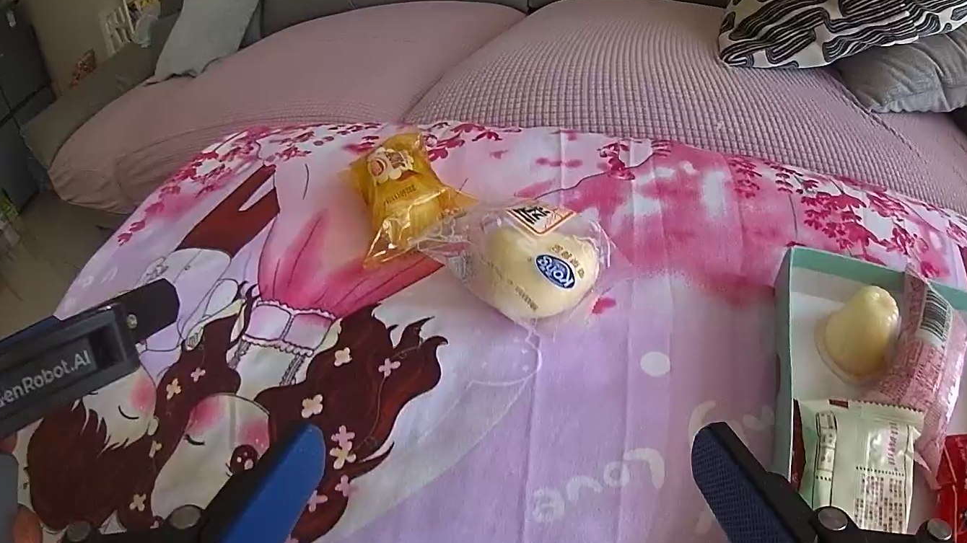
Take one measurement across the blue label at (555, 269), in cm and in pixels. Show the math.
Physical span ~ 1.9 cm
Endpoints: (537, 257), (575, 282)
Span in the image = sqrt((575 - 537)**2 + (282 - 257)**2) = 45 px
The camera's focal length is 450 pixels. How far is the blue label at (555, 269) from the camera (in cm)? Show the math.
Distance from the camera = focal length * physical span / span in the image = 450 * 1.9 / 45 = 19.0 cm
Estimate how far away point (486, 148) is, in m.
0.324
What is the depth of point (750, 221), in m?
0.246
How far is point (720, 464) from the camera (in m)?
0.088
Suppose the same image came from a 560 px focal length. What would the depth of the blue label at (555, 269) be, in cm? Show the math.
Distance from the camera = focal length * physical span / span in the image = 560 * 1.9 / 45 = 23.6 cm
